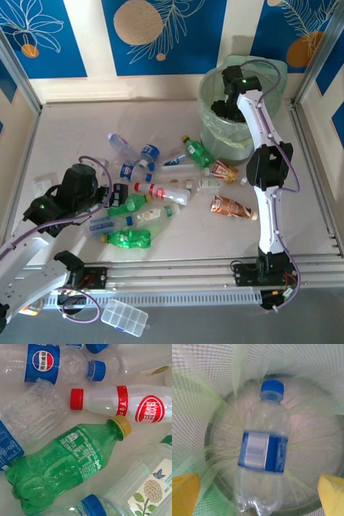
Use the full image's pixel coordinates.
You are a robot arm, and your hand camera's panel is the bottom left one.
Q: Measure the width of the green bottle located at <60, 470> from the image. In centimetres, please. No need to be exact. Answer in a sentence.
A: A gripper closing on the green bottle located at <60, 470> needs an opening of about 6 centimetres.
Q: The green bottle located at <60, 470> — how long is it? In centimetres, please. No need to be exact. Answer in a sentence.
A: A ruler laid along the green bottle located at <60, 470> would read about 16 centimetres.
